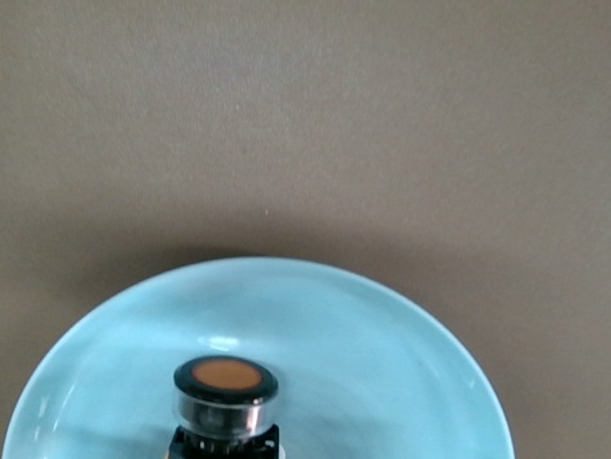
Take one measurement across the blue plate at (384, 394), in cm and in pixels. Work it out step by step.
Physical size ≈ 17.6 cm
Edges: (6, 439), (510, 439)
Size in the image = 510 − 6 = 504 px
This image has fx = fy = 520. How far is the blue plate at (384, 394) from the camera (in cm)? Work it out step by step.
Depth = focal length × physical size / size in the image = 520 × 17.6 / 504 = 18.2 cm
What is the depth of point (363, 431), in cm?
19.6
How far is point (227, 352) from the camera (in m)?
0.187
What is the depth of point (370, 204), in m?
0.179
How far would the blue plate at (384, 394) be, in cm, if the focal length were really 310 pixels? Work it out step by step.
Depth = focal length × physical size / size in the image = 310 × 17.6 / 504 = 10.8 cm
